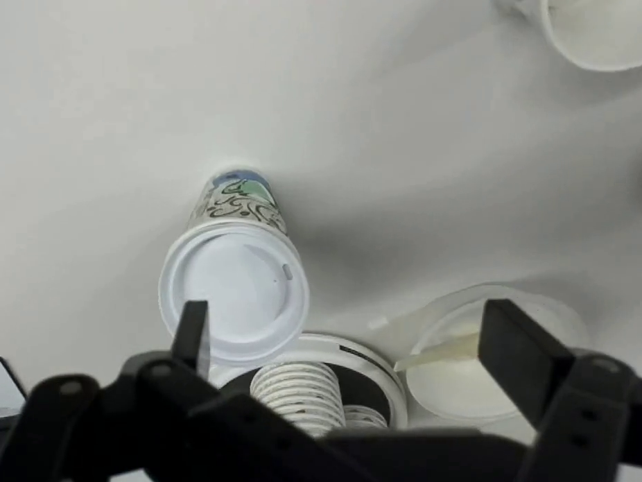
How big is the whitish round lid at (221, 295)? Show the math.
Physical size: about 9.2 cm
Edge pixels: (159, 295), (308, 295)
Apparent size = 308 - 159 = 149 px
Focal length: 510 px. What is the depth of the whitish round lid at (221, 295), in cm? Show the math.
Distance = focal length * physical size / apparent size = 510 * 9.2 / 149 = 31.5 cm
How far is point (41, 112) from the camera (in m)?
0.385
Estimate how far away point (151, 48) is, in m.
0.359
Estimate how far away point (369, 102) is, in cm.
38.0
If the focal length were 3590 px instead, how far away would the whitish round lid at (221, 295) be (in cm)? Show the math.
Distance = focal length * physical size / apparent size = 3590 * 9.2 / 149 = 221.7 cm
